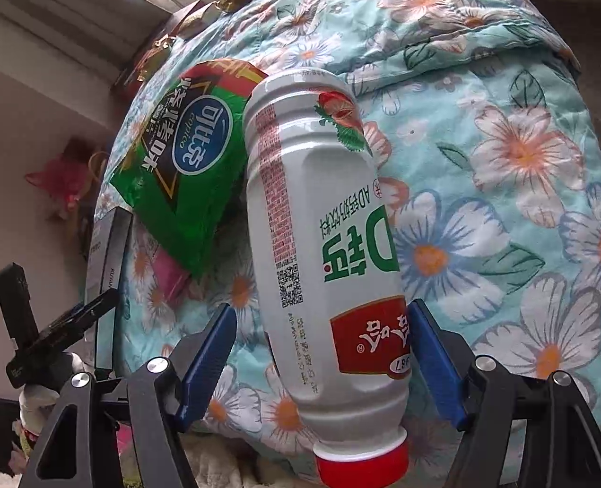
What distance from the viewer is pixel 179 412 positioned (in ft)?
0.203

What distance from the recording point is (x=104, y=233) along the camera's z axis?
289mm

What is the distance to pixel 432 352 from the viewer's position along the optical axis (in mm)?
75

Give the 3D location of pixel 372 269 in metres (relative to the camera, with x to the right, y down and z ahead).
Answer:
(0.021, 0.008, 0.083)

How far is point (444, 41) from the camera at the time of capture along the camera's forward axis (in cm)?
13.6

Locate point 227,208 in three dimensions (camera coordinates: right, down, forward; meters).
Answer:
(-0.055, -0.026, 0.212)

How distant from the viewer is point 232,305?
19.1cm

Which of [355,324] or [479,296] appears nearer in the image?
[355,324]

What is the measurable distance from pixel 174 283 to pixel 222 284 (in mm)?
45

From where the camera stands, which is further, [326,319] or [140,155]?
[140,155]

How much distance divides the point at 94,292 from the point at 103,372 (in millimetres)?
92

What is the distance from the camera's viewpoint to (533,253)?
10.0cm

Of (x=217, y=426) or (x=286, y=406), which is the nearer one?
(x=286, y=406)

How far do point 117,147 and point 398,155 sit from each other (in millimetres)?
453

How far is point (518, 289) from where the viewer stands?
100mm

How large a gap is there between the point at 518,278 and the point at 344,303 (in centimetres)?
8.6

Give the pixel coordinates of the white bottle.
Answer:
(321, 252)

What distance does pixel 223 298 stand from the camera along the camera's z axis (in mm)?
197
